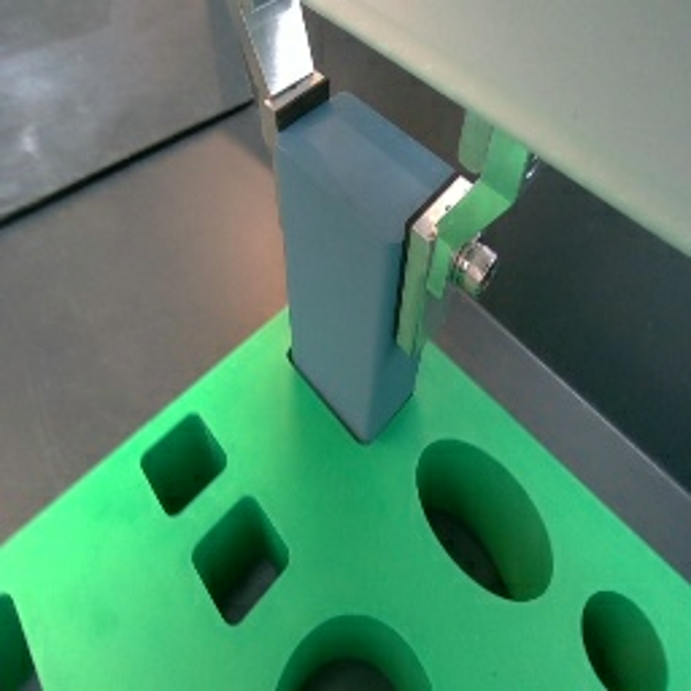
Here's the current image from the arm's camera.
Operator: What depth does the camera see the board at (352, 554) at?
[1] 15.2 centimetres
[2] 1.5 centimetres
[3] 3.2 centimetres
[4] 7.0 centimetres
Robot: [1]
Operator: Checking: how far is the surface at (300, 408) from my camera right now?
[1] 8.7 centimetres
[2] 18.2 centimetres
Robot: [2]
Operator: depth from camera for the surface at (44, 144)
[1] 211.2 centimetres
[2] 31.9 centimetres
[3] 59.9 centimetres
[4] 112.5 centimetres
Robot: [2]
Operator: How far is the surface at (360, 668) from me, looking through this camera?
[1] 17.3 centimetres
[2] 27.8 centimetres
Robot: [1]
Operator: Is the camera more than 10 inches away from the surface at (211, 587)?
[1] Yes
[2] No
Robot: [2]
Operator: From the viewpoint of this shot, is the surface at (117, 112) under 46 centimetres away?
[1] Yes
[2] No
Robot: [1]
